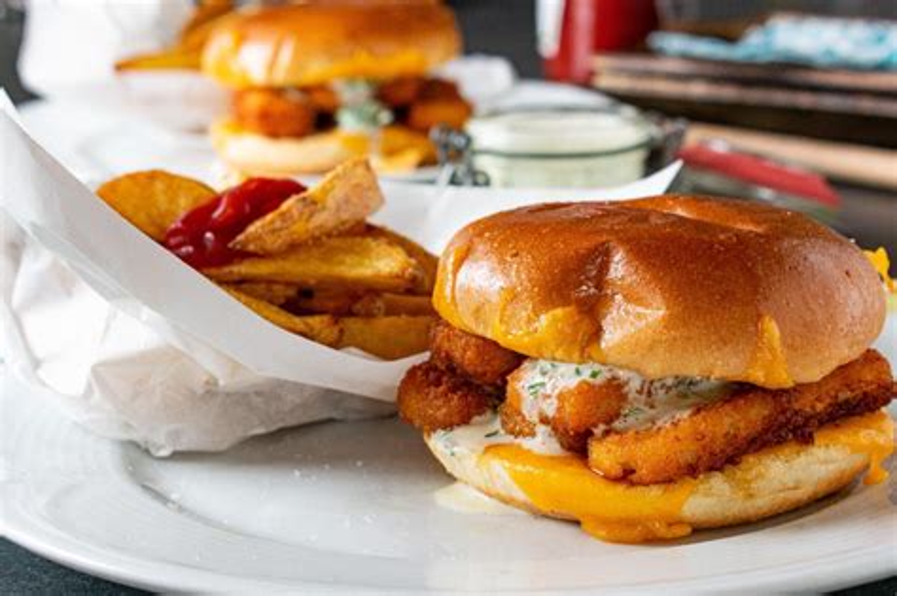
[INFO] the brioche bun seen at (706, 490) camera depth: 552 millimetres
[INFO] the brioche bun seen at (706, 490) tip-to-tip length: 102 millimetres
